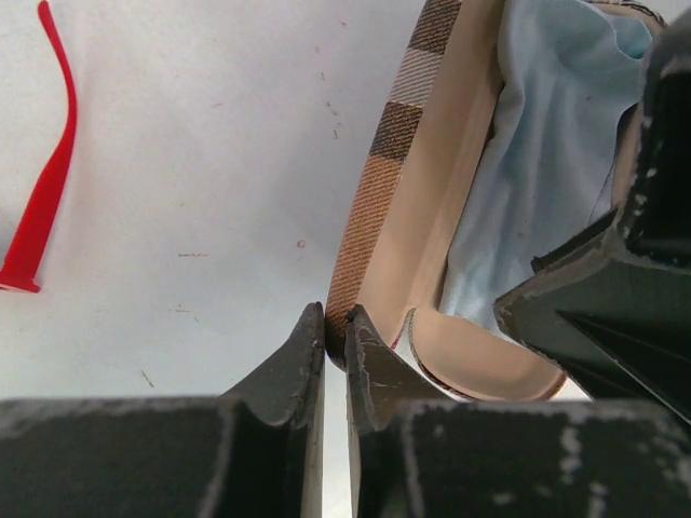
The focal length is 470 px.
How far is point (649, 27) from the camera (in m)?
0.175
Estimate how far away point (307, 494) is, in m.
0.061
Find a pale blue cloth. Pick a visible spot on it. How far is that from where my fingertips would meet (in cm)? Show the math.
Where the fingertips would meet: at (337, 316), depth ≈ 14.9 cm
Pale blue cloth: at (573, 49), depth ≈ 18.0 cm
Forward = object depth − fingertip depth = 18.0 − 14.9 = 3.1 cm
Right of the fingertips ≈ 9.2 cm
Down from the fingertips ≈ -10.0 cm
Distance = √(forward² + right² + down²) = √(3.1² + 9.2² + (-10.0)²) = 13.9 cm
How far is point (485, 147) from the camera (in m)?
0.189
